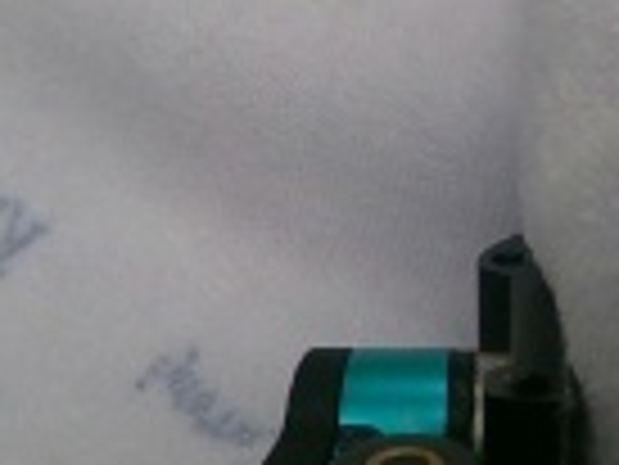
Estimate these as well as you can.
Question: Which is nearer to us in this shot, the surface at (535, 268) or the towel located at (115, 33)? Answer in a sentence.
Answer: Between the surface at (535, 268) and the towel located at (115, 33), the one that comes first in depth is the surface at (535, 268).

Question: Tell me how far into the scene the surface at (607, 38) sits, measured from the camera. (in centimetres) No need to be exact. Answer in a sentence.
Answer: The camera sees the surface at (607, 38) at a depth of 10 cm.

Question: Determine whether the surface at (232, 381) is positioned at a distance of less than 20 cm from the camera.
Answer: yes

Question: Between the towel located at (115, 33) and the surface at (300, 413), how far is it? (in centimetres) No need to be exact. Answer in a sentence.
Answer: Between the surface at (300, 413) and the towel located at (115, 33), the distance is 9 cm.

